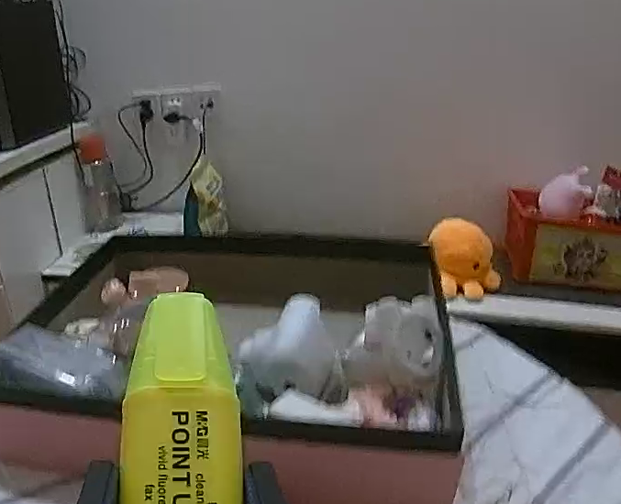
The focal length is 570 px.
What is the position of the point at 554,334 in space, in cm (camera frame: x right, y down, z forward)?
(52.3, 15.1, 111.4)

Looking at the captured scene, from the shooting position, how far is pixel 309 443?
0.26 meters

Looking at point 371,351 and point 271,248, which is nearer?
point 371,351

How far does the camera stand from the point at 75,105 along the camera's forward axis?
1.48 m

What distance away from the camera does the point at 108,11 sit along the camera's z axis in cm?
136.6

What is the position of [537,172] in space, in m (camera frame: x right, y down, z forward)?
(0.592, -0.216, 1.373)

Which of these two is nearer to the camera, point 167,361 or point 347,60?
point 167,361

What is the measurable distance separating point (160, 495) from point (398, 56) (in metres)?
1.36

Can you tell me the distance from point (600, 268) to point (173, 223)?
108.3 centimetres

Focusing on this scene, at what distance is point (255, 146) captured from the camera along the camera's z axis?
146.2cm

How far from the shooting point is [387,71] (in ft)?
4.40

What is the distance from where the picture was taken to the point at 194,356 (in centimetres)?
12.1

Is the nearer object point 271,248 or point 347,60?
point 271,248

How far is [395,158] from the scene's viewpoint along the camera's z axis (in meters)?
1.42

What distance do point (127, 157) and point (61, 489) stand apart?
1.35m

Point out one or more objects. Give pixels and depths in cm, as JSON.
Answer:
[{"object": "red crate", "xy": [574, 242], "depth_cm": 120.0}, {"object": "orange plush", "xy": [461, 257], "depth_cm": 117.4}]

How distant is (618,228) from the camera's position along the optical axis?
1.17 metres

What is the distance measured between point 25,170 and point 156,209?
1.391 feet
